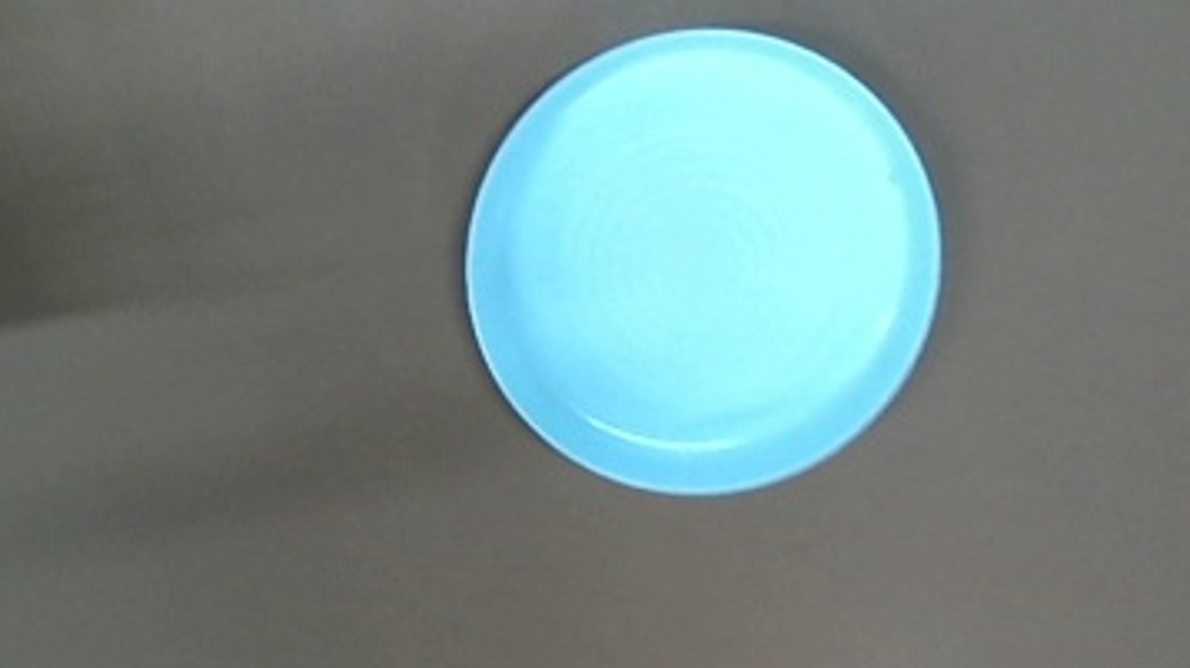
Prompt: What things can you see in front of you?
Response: A plate on a grey surface.

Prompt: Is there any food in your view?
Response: No, there is no food in view.

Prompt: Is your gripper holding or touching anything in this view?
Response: No, nothing is seen being held or touched by the gripper.

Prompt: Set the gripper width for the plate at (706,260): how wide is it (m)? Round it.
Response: ~0.19 m

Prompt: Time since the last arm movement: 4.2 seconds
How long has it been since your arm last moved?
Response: It has been 4.2 seconds since my arm last moved.

